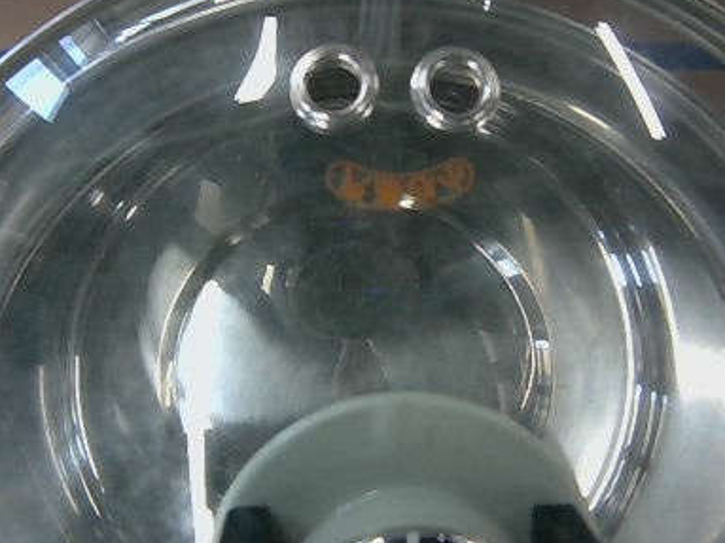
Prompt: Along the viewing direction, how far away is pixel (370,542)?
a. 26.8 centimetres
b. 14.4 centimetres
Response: b

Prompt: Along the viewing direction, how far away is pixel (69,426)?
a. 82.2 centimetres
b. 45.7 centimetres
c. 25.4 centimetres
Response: c

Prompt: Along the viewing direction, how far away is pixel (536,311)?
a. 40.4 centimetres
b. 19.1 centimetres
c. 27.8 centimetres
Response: c

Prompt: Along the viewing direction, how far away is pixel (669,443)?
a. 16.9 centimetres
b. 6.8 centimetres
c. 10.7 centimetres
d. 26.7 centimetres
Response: d

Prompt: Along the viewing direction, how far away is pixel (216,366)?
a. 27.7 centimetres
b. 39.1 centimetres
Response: a

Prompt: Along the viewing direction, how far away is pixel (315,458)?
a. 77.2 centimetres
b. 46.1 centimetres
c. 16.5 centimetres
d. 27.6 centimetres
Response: c

